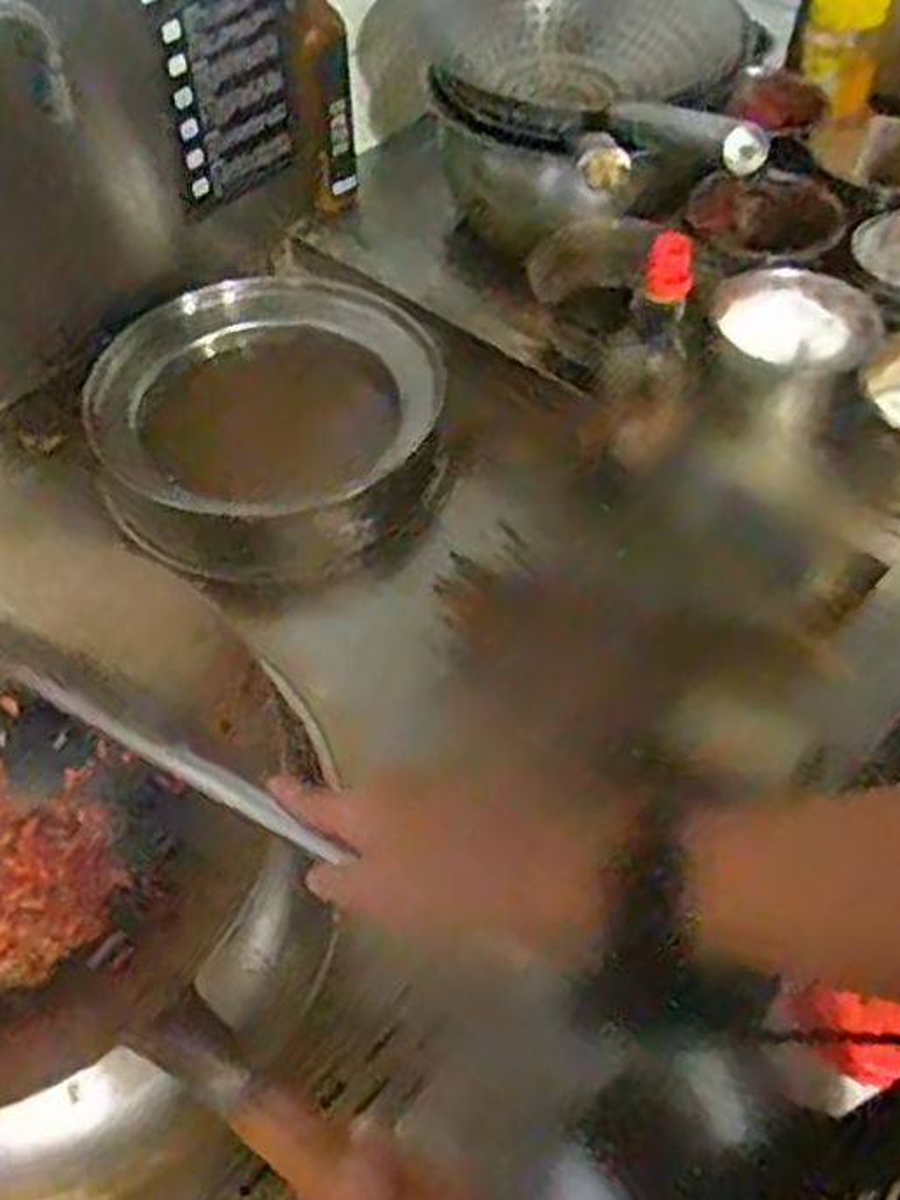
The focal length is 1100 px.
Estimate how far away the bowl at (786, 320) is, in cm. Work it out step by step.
Edges: (710, 308), (884, 333)
True size ≈ 15.0 cm
Apparent size = √((884 − 710)² + (333 − 308)²) = 176 px
Distance = focal length × true size / apparent size = 1100 × 15.0 / 176 = 93.8 cm
